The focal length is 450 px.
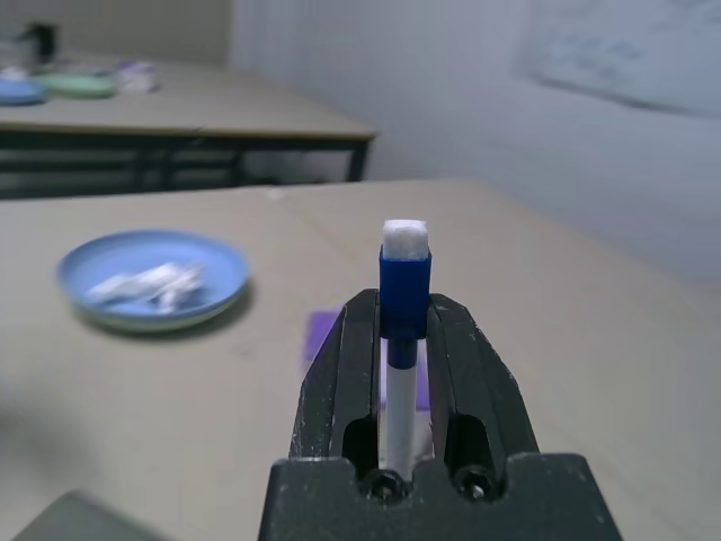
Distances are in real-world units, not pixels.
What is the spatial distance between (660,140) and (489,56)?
26.64 inches

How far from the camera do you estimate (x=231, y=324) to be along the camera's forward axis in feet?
1.60

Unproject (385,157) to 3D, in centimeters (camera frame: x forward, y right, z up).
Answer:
(216.6, 14.9, 53.8)

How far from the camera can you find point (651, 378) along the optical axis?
570 mm

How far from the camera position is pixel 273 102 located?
63.19 inches

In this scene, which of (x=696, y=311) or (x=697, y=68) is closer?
(x=696, y=311)

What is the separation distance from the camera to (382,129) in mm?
2151

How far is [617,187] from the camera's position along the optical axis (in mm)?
1367

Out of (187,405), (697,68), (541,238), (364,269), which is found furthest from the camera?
(697,68)

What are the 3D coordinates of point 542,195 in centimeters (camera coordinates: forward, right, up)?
(156.6, 66.1, 25.5)

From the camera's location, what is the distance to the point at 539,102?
4.984 ft

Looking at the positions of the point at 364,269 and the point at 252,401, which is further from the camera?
the point at 364,269

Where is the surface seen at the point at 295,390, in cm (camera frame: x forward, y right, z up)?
(42.3, -5.7, -11.7)

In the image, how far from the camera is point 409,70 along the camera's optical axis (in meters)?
1.95

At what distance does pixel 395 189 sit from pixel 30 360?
0.78 meters

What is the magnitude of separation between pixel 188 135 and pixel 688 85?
1.32 m

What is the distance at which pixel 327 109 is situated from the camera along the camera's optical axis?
5.531 ft

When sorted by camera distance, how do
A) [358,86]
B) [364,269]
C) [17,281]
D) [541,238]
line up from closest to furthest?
[17,281] < [364,269] < [541,238] < [358,86]

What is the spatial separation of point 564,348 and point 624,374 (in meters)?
0.08

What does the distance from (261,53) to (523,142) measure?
166.6 cm

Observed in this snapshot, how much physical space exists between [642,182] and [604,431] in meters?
1.12

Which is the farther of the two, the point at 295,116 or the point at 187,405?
the point at 295,116

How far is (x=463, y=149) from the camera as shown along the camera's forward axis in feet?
5.91
